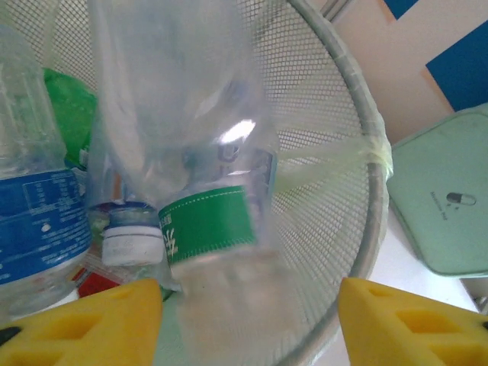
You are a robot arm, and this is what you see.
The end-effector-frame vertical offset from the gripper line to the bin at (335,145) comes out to 0.4 inches up.
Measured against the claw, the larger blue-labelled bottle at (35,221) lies left.
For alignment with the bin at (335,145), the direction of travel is right.
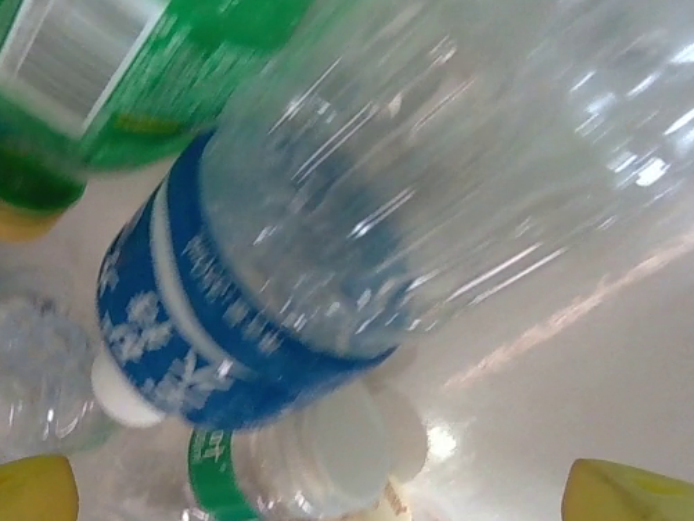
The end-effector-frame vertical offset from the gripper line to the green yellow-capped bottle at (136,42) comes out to 2.7 inches up.
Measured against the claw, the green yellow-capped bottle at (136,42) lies left.
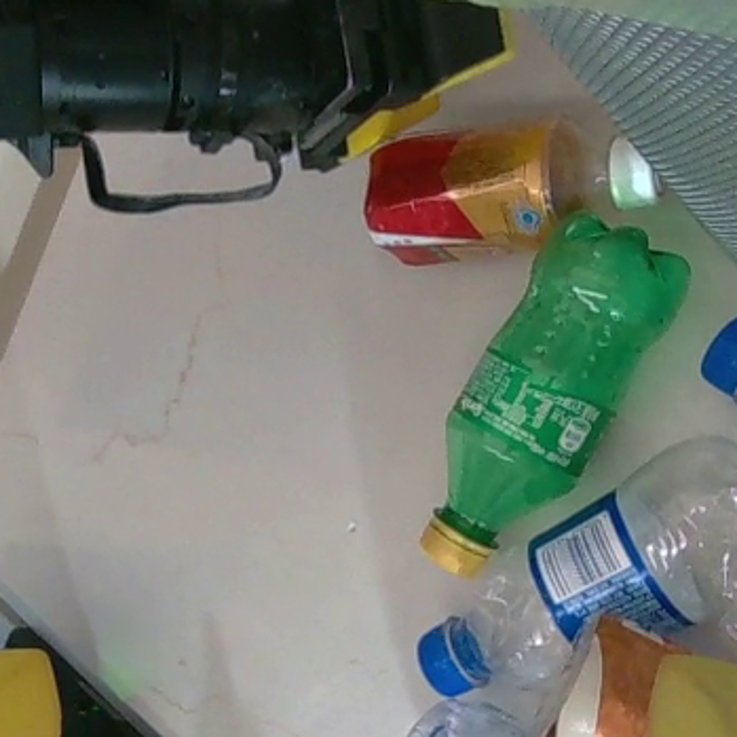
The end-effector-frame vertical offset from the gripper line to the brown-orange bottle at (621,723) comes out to 5.2 inches down.
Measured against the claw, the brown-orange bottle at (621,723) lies right.
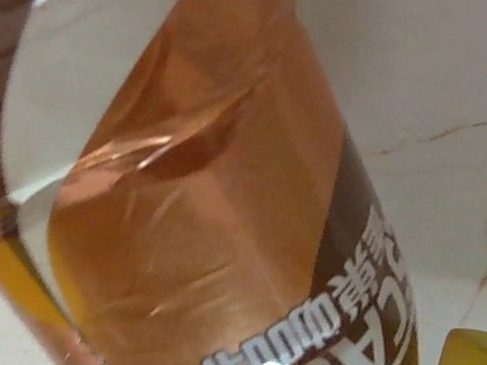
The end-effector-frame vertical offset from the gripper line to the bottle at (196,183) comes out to 1.7 inches up.
